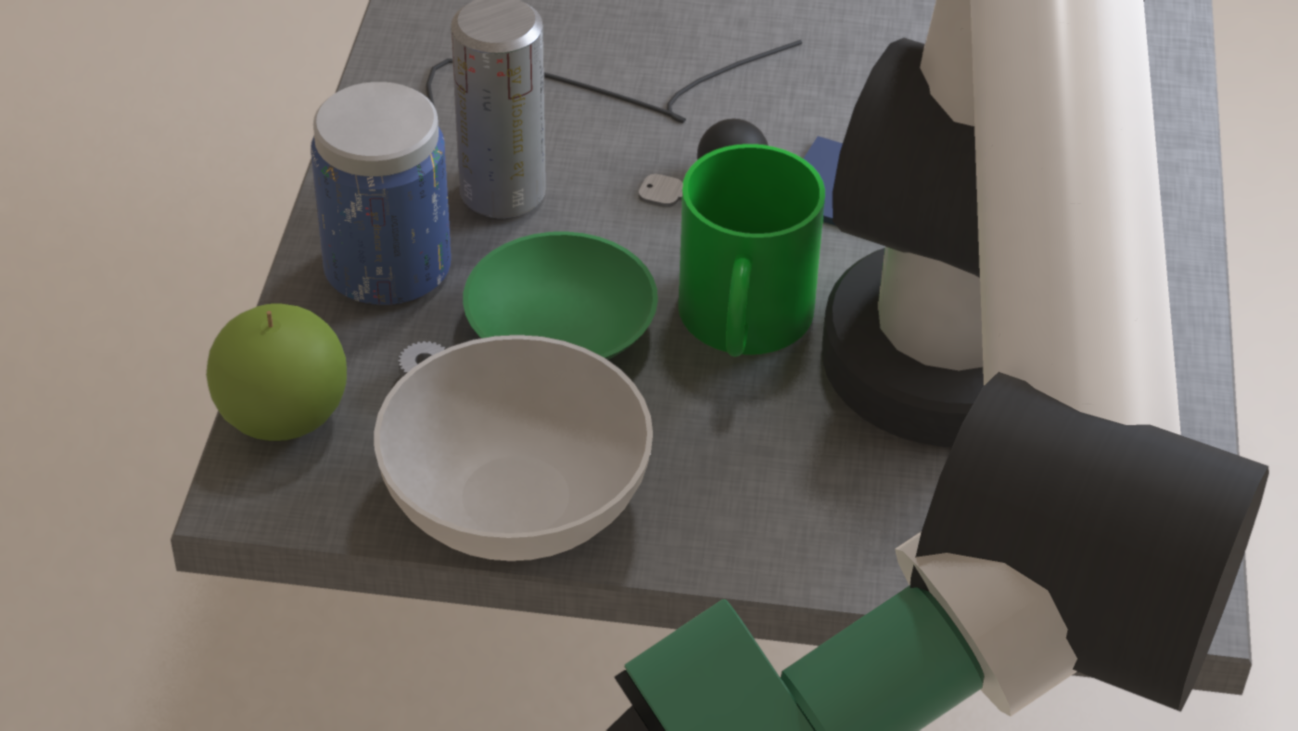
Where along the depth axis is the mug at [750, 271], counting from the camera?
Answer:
1.29 meters
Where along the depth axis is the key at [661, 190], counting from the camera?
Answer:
1.45 meters
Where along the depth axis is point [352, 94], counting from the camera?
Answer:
1.34 meters
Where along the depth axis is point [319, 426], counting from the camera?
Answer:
1.29 meters
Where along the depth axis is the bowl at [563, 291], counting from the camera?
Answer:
1.39 meters
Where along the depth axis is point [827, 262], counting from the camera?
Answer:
1.41 meters
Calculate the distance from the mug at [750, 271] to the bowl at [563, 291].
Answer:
0.14 meters
